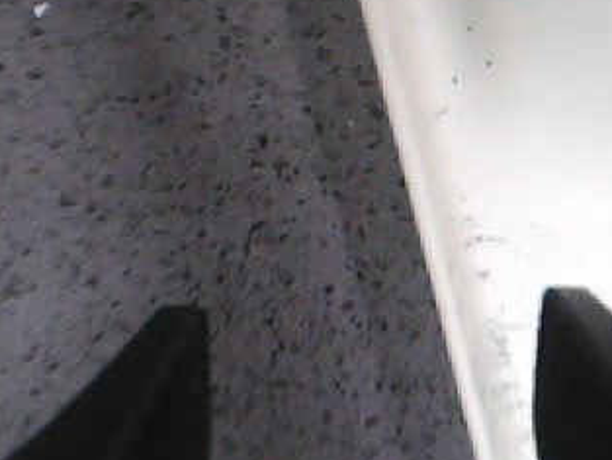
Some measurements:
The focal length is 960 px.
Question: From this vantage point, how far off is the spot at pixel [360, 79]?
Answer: 18.4 cm

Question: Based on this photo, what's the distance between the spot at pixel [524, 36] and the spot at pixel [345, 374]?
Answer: 7.7 cm

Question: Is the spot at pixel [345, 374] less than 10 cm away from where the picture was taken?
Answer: no

